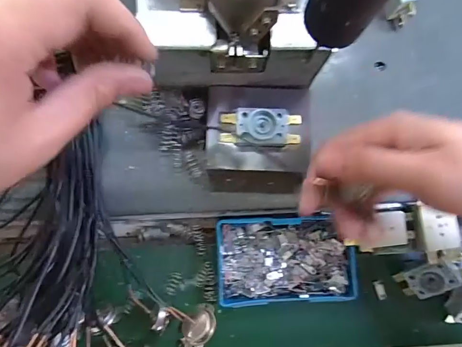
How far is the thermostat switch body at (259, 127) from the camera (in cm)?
26.9
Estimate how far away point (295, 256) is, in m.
0.294
